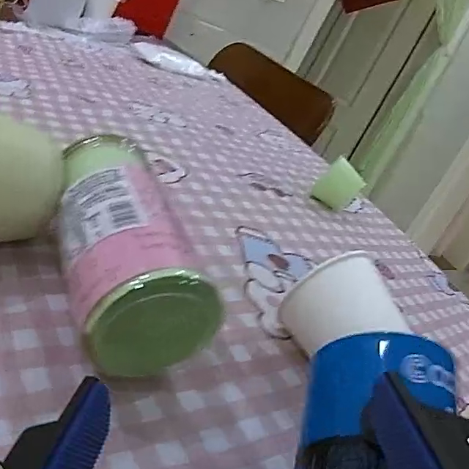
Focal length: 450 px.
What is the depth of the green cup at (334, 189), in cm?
53.6
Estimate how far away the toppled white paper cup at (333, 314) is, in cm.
26.3
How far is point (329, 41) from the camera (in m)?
2.254
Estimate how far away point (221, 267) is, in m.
0.326
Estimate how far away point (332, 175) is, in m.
0.510
